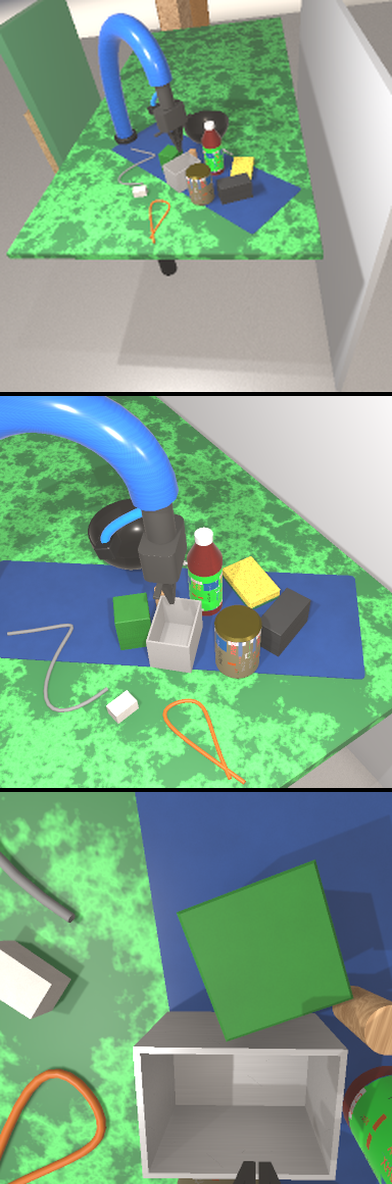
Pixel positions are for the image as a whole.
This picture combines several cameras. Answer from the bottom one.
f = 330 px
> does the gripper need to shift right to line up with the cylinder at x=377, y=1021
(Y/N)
Y
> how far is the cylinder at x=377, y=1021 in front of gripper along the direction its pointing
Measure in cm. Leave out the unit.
5.3
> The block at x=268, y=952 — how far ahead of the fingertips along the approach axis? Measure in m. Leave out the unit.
0.033
